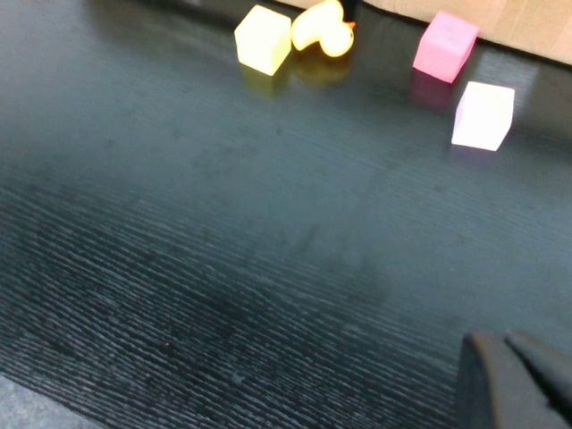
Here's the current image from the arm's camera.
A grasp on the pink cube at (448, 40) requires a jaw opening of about 4.5 centimeters.
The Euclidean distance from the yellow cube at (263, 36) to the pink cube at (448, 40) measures 15.9 centimeters.
